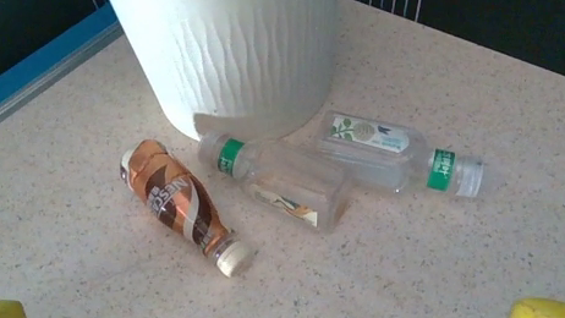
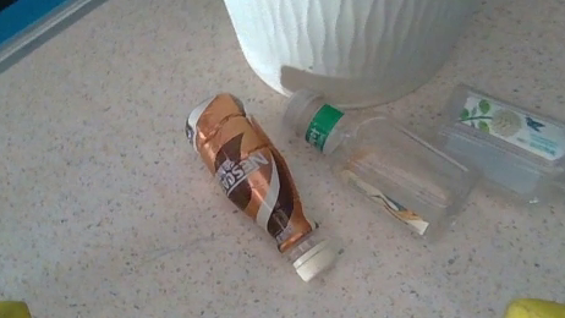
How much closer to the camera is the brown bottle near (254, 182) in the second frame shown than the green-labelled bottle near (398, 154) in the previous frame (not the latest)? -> 9.3 centimeters
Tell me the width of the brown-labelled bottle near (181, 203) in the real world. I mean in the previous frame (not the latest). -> 5.1 centimeters
